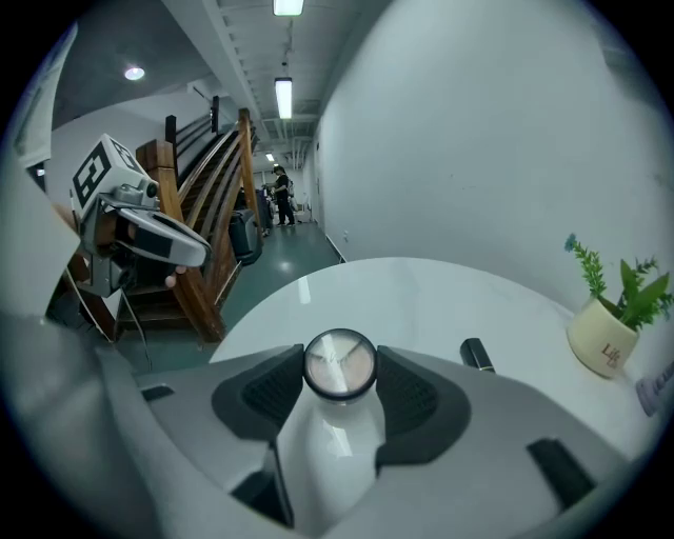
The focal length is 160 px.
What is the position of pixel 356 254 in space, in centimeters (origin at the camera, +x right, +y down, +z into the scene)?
(15.0, -14.7, 148.4)

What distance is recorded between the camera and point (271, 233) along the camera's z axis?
3386 mm

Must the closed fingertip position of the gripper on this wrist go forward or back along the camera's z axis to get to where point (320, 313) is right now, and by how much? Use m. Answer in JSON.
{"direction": "forward", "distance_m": 0.103}

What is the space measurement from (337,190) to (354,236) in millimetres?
744

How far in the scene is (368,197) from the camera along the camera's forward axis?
1.085 metres

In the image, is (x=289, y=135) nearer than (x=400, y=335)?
No

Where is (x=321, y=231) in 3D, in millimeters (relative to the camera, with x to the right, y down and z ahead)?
(-412, -851, 3418)

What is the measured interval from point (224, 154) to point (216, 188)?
0.476 meters

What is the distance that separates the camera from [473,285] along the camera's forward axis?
0.828ft

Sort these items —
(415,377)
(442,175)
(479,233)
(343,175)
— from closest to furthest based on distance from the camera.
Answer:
(415,377) → (479,233) → (442,175) → (343,175)

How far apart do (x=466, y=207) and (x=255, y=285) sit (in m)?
1.819

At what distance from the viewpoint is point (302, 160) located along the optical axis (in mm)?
3750

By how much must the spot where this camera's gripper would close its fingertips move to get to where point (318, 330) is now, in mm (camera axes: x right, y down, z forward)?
(-19, 19, 77)

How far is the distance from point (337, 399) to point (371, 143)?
1.255m

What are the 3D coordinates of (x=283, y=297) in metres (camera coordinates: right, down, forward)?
(-0.088, 0.043, 0.237)

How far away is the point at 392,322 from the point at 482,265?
407 millimetres

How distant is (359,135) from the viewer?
3.350ft

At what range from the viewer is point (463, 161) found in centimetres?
37.1

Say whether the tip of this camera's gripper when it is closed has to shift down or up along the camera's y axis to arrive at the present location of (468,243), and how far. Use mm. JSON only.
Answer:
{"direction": "up", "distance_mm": 136}

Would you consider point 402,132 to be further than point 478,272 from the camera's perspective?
Yes

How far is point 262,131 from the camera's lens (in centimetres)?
279.6

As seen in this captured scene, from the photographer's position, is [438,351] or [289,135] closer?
[438,351]

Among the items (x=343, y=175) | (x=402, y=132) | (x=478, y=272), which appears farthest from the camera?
(x=343, y=175)

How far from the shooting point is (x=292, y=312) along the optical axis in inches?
8.25

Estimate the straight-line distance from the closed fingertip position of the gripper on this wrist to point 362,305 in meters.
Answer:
0.121

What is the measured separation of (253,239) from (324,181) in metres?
1.463

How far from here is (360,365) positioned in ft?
0.293
